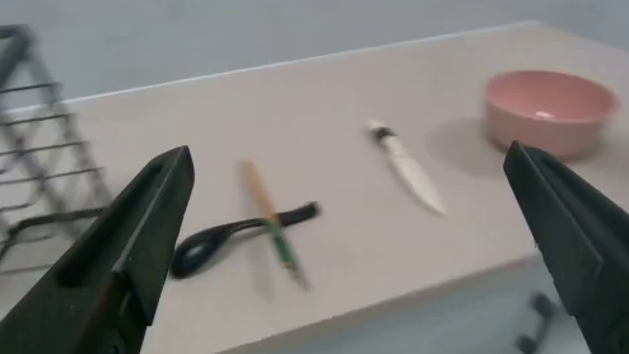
### What's the camera depth reading for pixel 276,158 in metres? No need to be exact.
0.51 m.

### please estimate depth for pixel 595,129
(Unit: metres) No need to be exact.
0.43 m.

### Estimate the real-world distance between pixel 595,129 and pixel 276,158. (Unit: metres) No need to be exact.
0.35 m.

### Is it more than 0.91 m from the camera to pixel 535,107?
No.

